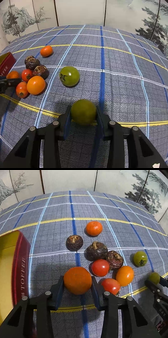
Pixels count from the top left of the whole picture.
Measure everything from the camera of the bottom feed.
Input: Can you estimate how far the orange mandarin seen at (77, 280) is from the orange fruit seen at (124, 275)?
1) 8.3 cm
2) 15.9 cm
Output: 1) 8.3 cm
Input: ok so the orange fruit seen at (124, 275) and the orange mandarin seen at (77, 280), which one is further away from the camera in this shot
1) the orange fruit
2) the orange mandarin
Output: 1) the orange fruit
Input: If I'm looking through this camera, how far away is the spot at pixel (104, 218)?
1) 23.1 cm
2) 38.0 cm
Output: 1) 23.1 cm
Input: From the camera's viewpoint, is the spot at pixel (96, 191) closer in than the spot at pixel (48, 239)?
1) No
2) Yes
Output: 1) No
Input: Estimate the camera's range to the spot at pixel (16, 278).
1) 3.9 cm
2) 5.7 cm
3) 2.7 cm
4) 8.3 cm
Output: 4) 8.3 cm
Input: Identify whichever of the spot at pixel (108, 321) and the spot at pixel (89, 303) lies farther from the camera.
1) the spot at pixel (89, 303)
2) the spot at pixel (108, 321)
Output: 1) the spot at pixel (89, 303)
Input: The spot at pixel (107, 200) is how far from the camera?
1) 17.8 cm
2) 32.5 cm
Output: 2) 32.5 cm
